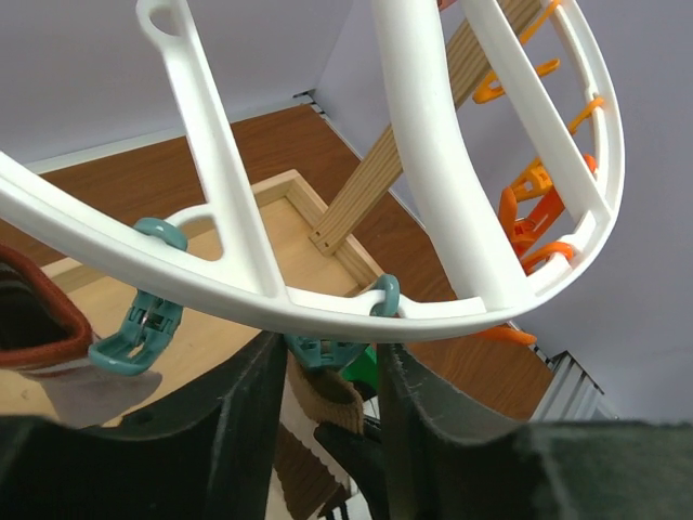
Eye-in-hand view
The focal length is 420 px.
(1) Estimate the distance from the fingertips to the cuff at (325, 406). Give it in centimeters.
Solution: Roughly 3.4 cm.
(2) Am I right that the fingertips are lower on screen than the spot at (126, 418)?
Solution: No.
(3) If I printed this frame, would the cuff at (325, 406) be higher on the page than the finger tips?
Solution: No.
